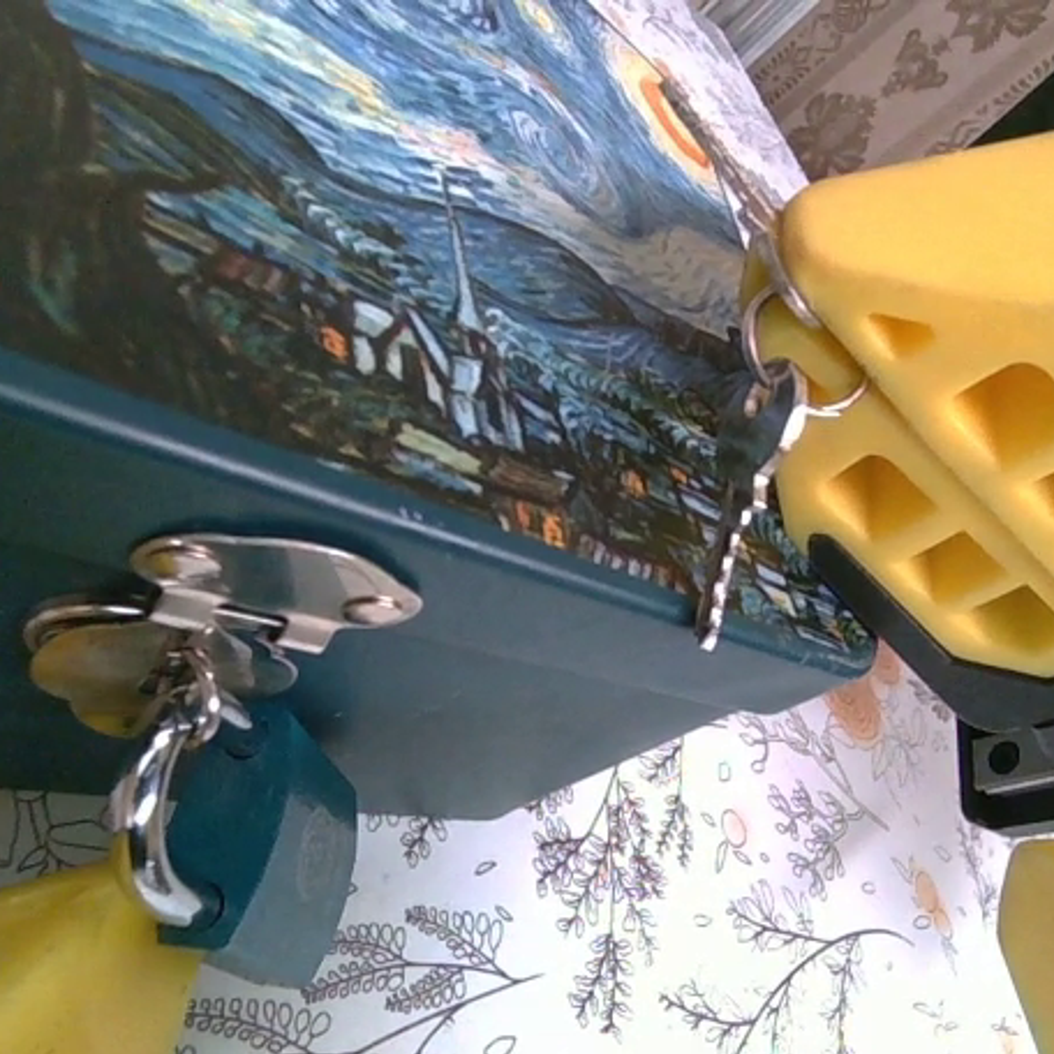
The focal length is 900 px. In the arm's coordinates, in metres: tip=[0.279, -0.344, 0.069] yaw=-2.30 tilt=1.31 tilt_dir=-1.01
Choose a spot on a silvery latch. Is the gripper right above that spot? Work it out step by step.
Silvery latch: at (253, 592)
Going straight down, the gripper lands at: (322, 995)
Gap right in the picture ≈ -0.046 m
Gap up in the picture ≈ 0.007 m
Picture right, in the arm's axes = (cos(yaw), sin(yaw)) = (cos(-2.30), sin(-2.30)) = (-0.666, -0.746)
Picture up, in the arm's axes = (-sin(yaw), cos(yaw)) = (0.746, -0.666)
Move = gap right · picture right + gap up · picture up = -0.046 · (-0.666, -0.746) + 0.007 · (0.746, -0.666) = (0.036, 0.030) m
New position = tip + move = (0.279, -0.344) + (0.036, 0.030) = (0.315, -0.314) m
Distance to move = √(0.036² + 0.030²) = 0.047 m
Lined up (within 0.02 m)? 0.047 ≥ 0.02, so no
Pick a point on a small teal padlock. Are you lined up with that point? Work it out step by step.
Small teal padlock: at (271, 851)
Going straight down, the gripper lands at: (322, 995)
Gap right in the picture ≈ -0.029 m
Gap up in the picture ≈ 0.000 m
Picture right, in the arm's axes = (cos(yaw), sin(yaw)) = (cos(-2.30), sin(-2.30)) = (-0.666, -0.746)
Picture up, in the arm's axes = (-sin(yaw), cos(yaw)) = (0.746, -0.666)
Move = gap right · picture right + gap up · picture up = -0.029 · (-0.666, -0.746) + 0.000 · (0.746, -0.666) = (0.019, 0.022) m
New position = tip + move = (0.279, -0.344) + (0.019, 0.022) = (0.298, -0.322) m
Distance to move = √(0.019² + 0.022²) = 0.029 m
Lined up (within 0.02 m)? 0.029 ≥ 0.02, so no
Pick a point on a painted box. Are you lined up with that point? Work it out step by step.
Painted box: at (414, 255)
Going straight down, the gripper lands at: (322, 995)
Gap right in the picture ≈ -0.047 m, ignoring height (the point only appears right of the landing spot because of the viewpoint)
Gap up in the picture ≈ 0.039 m
Picture right, in the arm's axes = (cos(yaw), sin(yaw)) = (cos(-2.30), sin(-2.30)) = (-0.666, -0.746)
Picture up, in the arm's axes = (-sin(yaw), cos(yaw)) = (0.746, -0.666)
Move = gap right · picture right + gap up · picture up = -0.047 · (-0.666, -0.746) + 0.039 · (0.746, -0.666) = (0.060, 0.009) m
New position = tip + move = (0.279, -0.344) + (0.060, 0.009) = (0.339, -0.335) m
Distance to move = √(0.060² + 0.009²) = 0.061 m
Lined up (within 0.02 m)? 0.061 ≥ 0.02, so no
